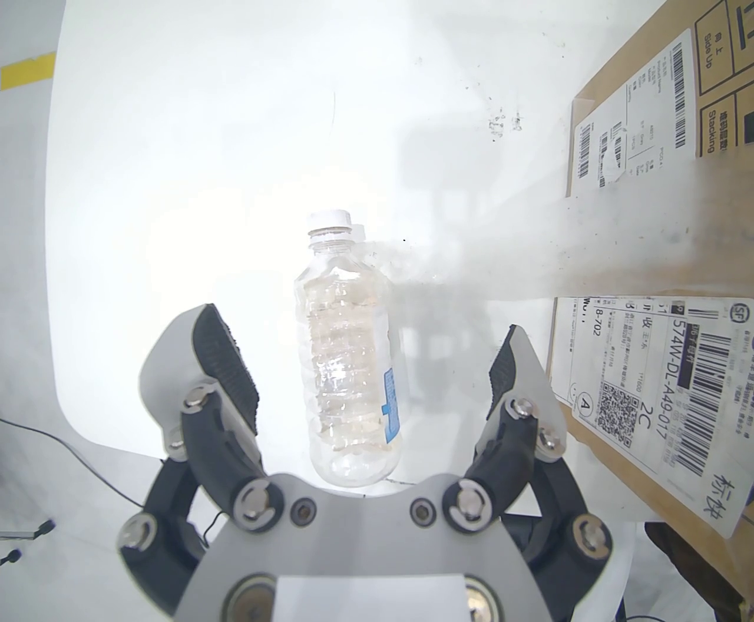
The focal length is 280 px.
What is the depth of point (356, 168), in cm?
21.5
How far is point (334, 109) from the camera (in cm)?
21.1
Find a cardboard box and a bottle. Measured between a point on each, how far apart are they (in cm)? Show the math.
Cardboard box: at (650, 135), depth ≈ 11.8 cm
Bottle: at (341, 297), depth ≈ 17.1 cm
Offset across the image ≈ 16.4 cm
Depth offset = 17.1 - 11.8 = 5.3 cm
Straight-line distance = √(offset across the image² + depth offset²) = √(16.4² + 5.3²) = 17.2 cm
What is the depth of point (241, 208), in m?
0.23
